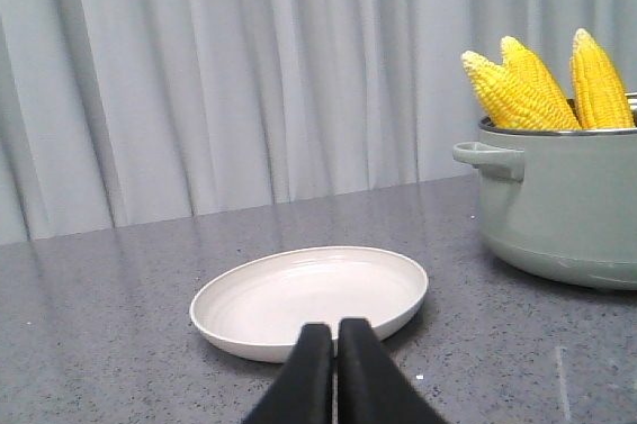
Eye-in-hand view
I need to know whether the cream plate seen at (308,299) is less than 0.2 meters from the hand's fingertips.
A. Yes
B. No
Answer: B
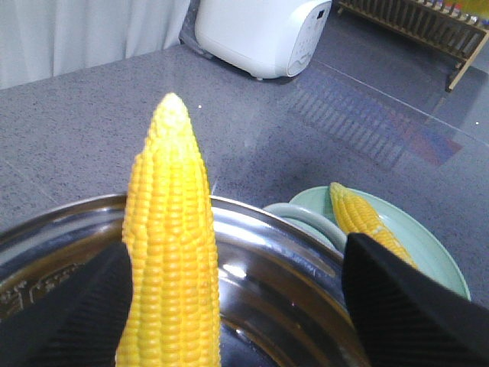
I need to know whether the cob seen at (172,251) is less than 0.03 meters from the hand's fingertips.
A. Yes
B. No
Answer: B
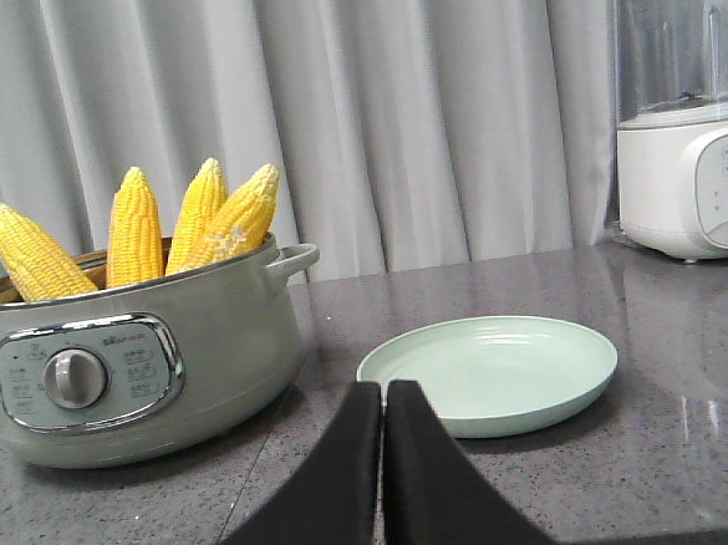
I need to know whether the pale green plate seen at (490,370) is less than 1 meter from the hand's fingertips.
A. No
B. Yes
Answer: B
